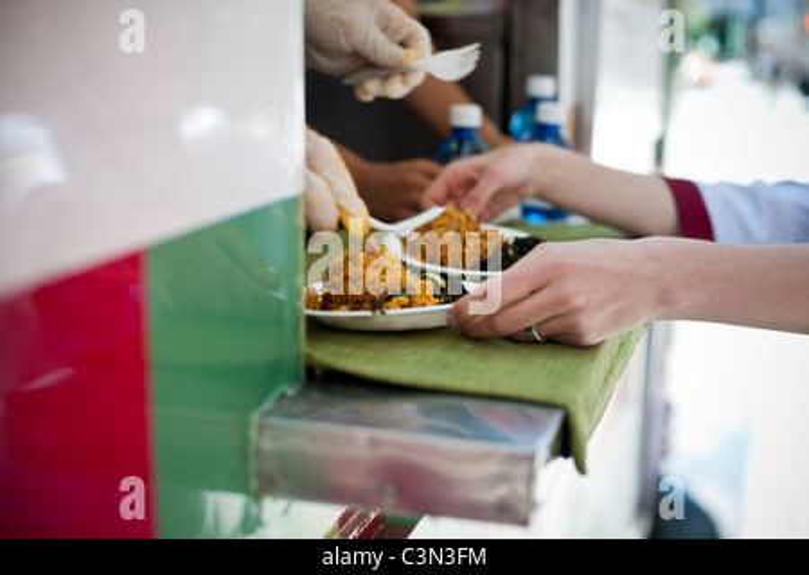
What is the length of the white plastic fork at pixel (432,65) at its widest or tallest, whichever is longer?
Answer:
Around 0.6 ft, longest side.
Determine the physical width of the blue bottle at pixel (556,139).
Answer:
About 0.2 ft across.
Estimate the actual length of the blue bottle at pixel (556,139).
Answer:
My estimate is 0.7 ft.
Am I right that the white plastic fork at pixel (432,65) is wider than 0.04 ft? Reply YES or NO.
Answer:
YES.
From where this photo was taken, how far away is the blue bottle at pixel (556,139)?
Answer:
Close to 6.9 ft.
